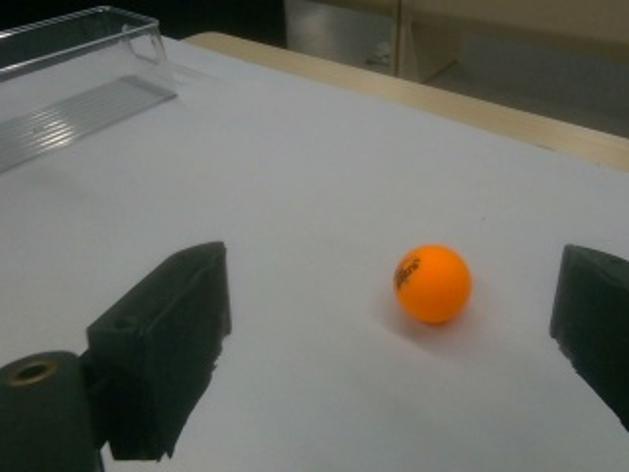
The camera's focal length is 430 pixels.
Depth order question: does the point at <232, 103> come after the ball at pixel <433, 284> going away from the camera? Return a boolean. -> True
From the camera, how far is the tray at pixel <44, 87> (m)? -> 0.371
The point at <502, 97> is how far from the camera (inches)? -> 73.1
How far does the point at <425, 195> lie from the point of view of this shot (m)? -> 0.312
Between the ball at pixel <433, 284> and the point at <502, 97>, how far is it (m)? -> 1.941
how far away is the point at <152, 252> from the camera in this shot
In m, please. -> 0.289
